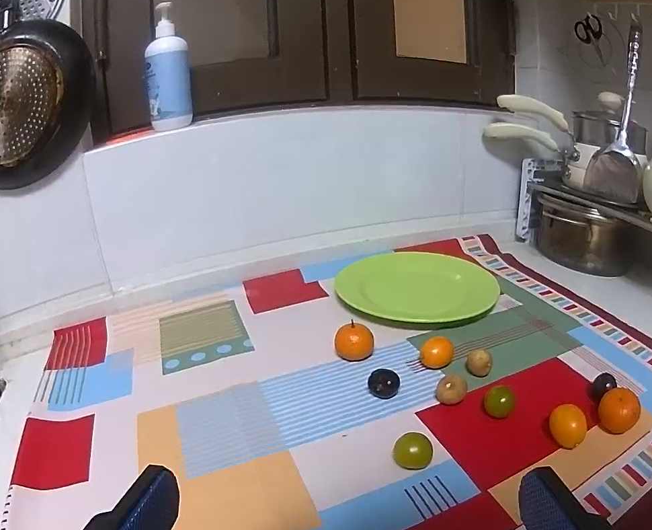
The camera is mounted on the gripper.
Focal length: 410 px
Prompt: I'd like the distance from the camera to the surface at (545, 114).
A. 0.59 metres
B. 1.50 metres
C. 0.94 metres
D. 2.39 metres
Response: A.

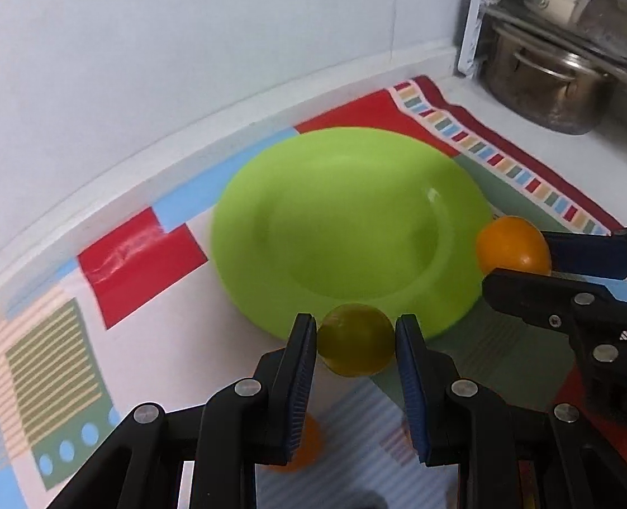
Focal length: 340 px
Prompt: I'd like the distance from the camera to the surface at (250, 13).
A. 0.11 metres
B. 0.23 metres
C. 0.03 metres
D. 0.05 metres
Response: B.

